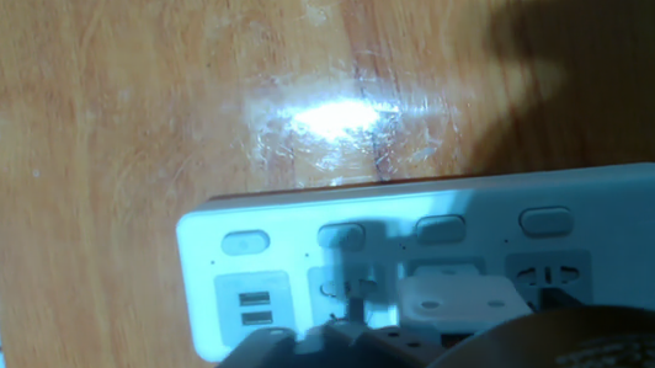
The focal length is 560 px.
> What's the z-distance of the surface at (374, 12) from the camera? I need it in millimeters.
248 millimeters.
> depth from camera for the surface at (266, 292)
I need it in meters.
0.245 meters.
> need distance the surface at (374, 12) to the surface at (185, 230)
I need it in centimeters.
12.8 centimeters.
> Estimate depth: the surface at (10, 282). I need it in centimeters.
30.0 centimeters.
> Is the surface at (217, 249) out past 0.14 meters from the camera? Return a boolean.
True
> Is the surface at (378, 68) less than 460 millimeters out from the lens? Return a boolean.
True
